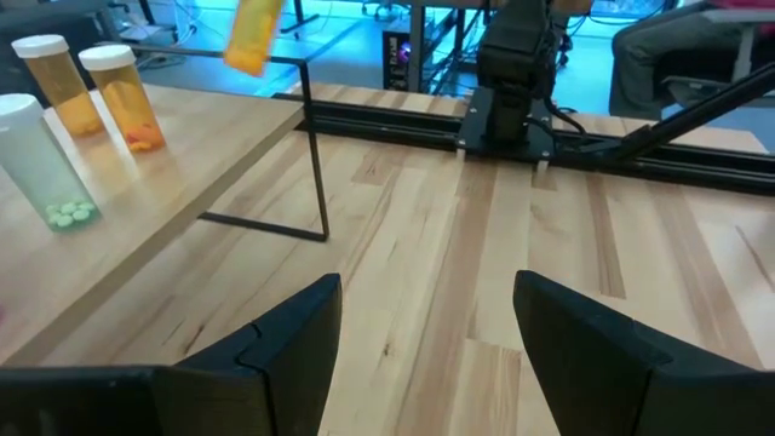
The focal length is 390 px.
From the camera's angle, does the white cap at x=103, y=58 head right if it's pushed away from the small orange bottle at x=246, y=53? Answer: no
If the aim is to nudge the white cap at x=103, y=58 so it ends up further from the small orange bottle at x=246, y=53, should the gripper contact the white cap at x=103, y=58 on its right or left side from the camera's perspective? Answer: right
